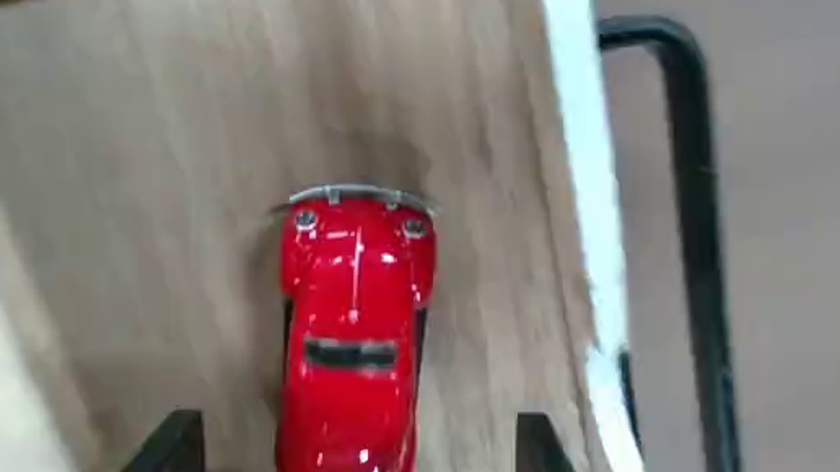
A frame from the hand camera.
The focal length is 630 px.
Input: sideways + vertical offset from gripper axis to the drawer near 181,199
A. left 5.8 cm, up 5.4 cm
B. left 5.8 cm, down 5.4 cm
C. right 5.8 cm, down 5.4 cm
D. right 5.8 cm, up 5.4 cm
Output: A
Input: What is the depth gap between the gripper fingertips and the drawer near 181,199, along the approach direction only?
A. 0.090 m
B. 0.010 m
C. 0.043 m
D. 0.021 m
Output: C
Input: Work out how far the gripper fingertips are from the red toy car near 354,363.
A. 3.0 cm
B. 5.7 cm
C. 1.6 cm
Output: C
